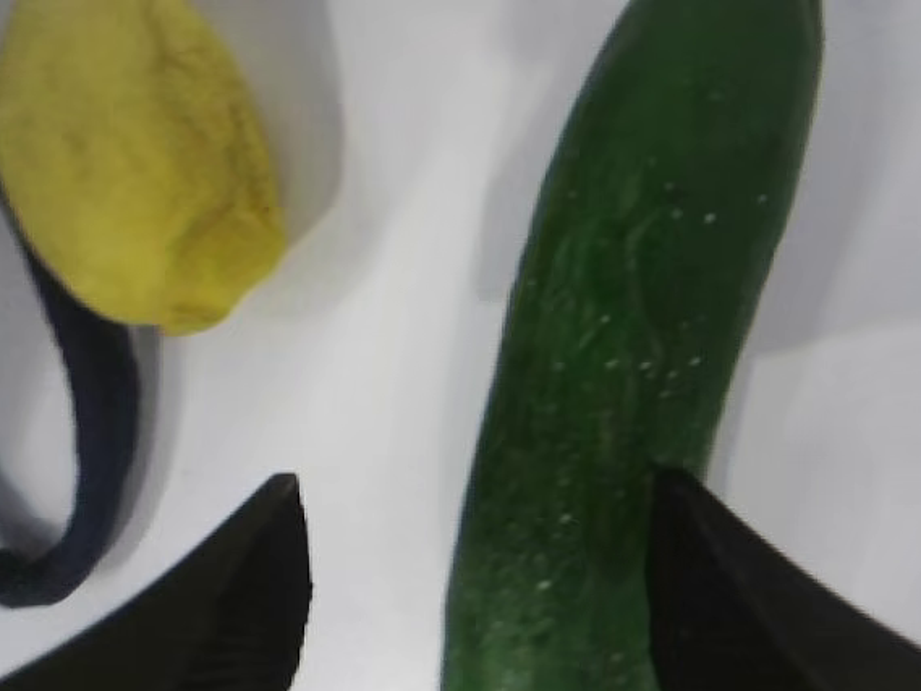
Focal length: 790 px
(1) Where would the lemon @ <128, 161> land, top or bottom, once the image is given a quarter-turn counterclockwise?
Solution: bottom
(2) Suppose someone exchanges the positions of the lemon @ <128, 161> and the cucumber @ <638, 374>; where would the cucumber @ <638, 374> sit relative to the lemon @ <128, 161> in the photo, left or right?
Solution: left
